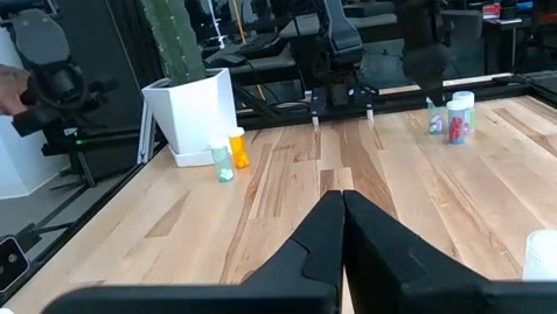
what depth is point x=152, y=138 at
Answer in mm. 728 mm
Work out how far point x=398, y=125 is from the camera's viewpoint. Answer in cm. 65.2 cm
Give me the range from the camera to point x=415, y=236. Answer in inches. 2.9 in
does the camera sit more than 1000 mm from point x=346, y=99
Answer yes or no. No
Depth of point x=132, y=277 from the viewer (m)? 0.402 m
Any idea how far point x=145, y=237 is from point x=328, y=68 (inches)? 17.1 in
